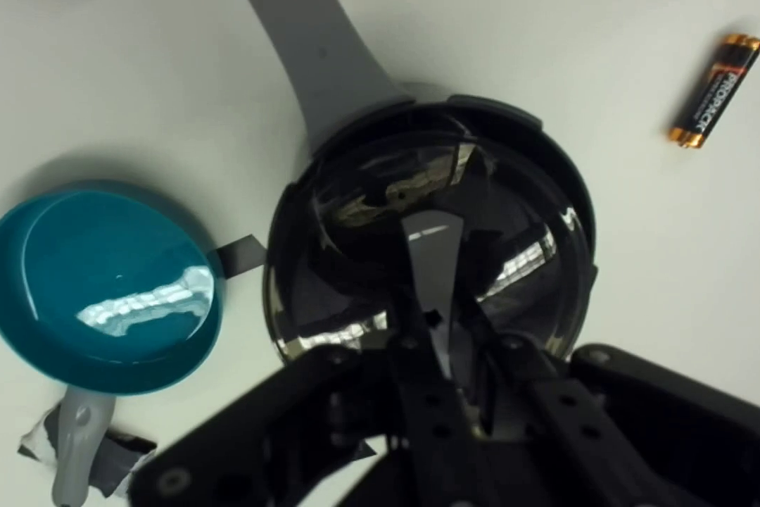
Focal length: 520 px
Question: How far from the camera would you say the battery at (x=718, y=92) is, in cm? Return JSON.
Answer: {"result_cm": 23.0}

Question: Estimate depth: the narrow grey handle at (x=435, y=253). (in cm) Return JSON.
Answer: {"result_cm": 16.2}

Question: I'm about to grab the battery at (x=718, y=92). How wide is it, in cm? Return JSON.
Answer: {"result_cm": 1.6}

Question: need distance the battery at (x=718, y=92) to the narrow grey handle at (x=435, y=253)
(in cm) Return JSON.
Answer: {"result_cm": 17.1}

